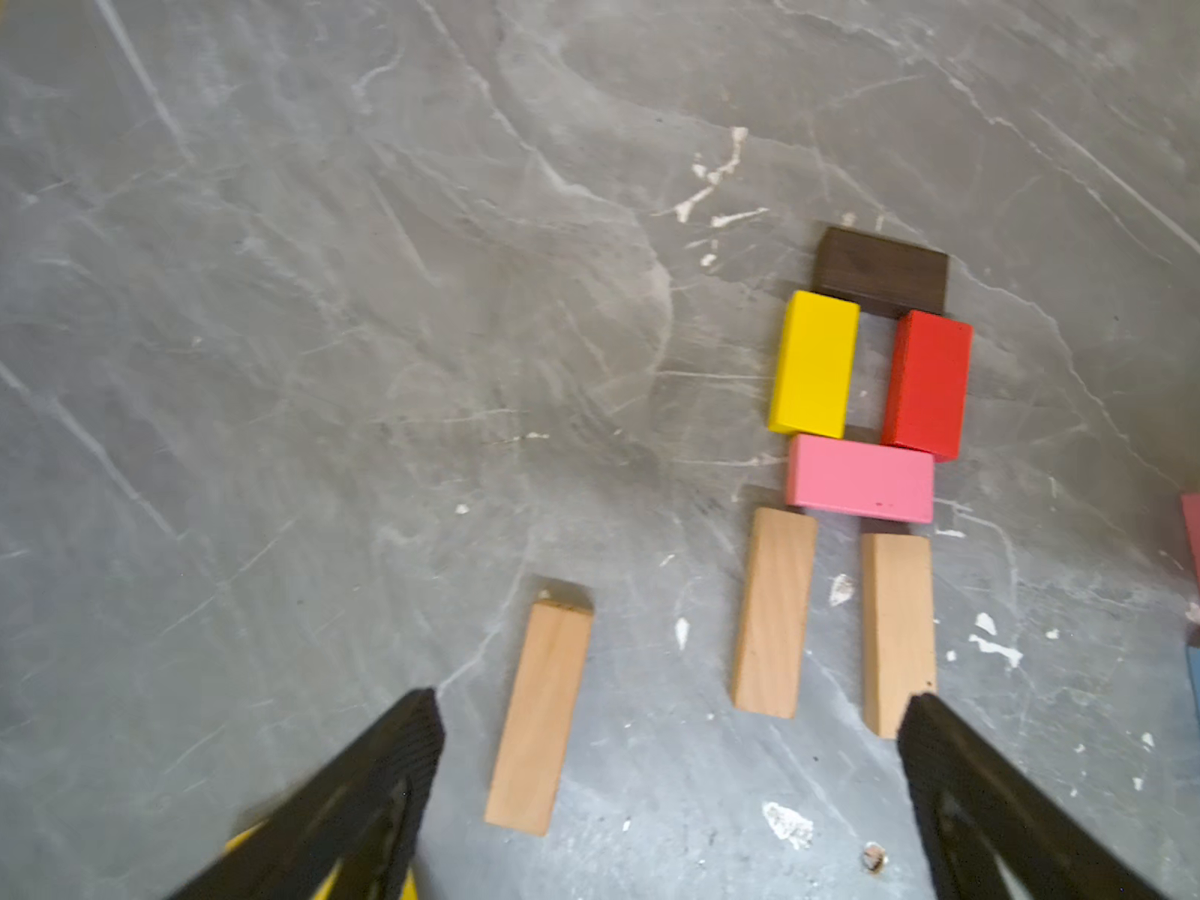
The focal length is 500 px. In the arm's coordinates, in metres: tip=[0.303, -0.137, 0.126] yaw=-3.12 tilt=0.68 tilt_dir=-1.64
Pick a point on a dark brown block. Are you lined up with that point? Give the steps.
Dark brown block: pixel (880, 271)
Spot straight below the gripper: (640, 624)
Offset right in the picture ≈ 0.111 m
Offset up in the picture ≈ 0.148 m
Picture right, in the arm's axes = (cos(yaw), sin(yaw)) = (cos(-3.12), sin(-3.12)) = (-1.000, -0.022)
Picture up, in the arm's axes = (-sin(yaw), cos(yaw)) = (0.022, -1.000)
Move = offset right × picture right + offset up × picture up = 0.111 × (-1.000, -0.022) + 0.148 × (0.022, -1.000) = (-0.108, -0.150) m
Target = tip + move = (0.303, -0.137) + (-0.108, -0.150) = (0.195, -0.287) m
Length of the move = √((-0.108)² + (-0.150)²) = 0.185 m
Lined up (within 0.02 m)? 0.185 ≥ 0.02, so no
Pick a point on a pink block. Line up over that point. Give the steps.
Pink block: pixel (859, 477)
Spot straight below the gripper: (640, 624)
Offset right in the picture ≈ 0.094 m
Offset up in the picture ≈ 0.057 m
Picture right, in the arm's axes = (cos(yaw), sin(yaw)) = (cos(-3.12), sin(-3.12)) = (-1.000, -0.022)
Picture up, in the arm's axes = (-sin(yaw), cos(yaw)) = (0.022, -1.000)
Move = offset right × picture right + offset up × picture up = 0.094 × (-1.000, -0.022) + 0.057 × (0.022, -1.000) = (-0.093, -0.059) m
Target = tip + move = (0.303, -0.137) + (-0.093, -0.059) = (0.210, -0.196) m
Length of the move = √((-0.093)² + (-0.059)²) = 0.110 m
Already lined up (within 0.02 m)? 0.110 ≥ 0.02, so no
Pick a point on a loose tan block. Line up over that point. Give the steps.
Loose tan block: pixel (541, 712)
Spot straight below the gripper: (640, 624)
Offset right in the picture ≈ -0.038 m
Offset up in the picture ≈ -0.028 m
Picture right, in the arm's axes = (cos(yaw), sin(yaw)) = (cos(-3.12), sin(-3.12)) = (-1.000, -0.022)
Picture up, in the arm's axes = (-sin(yaw), cos(yaw)) = (0.022, -1.000)
Move = offset right × picture right + offset up × picture up = -0.038 × (-1.000, -0.022) + (-0.028) × (0.022, -1.000) = (0.037, 0.029) m
Target = tip + move = (0.303, -0.137) + (0.037, 0.029) = (0.340, -0.108) m
Length of the move = √(0.037² + 0.029²) = 0.047 m
Already lined up (within 0.02 m)? 0.047 ≥ 0.02, so no
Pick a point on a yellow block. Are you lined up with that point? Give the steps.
Yellow block: pixel (813, 363)
Spot straight below the gripper: (640, 624)
Offset right in the picture ≈ 0.076 m
Offset up in the picture ≈ 0.105 m
Picture right, in the arm's axes = (cos(yaw), sin(yaw)) = (cos(-3.12), sin(-3.12)) = (-1.000, -0.022)
Picture up, in the arm's axes = (-sin(yaw), cos(yaw)) = (0.022, -1.000)
Move = offset right × picture right + offset up × picture up = 0.076 × (-1.000, -0.022) + 0.105 × (0.022, -1.000) = (-0.074, -0.107) m
Target = tip + move = (0.303, -0.137) + (-0.074, -0.107) = (0.229, -0.244) m
Length of the move = √((-0.074)² + (-0.107)²) = 0.130 m
Lined up (within 0.02 m)? 0.130 ≥ 0.02, so no
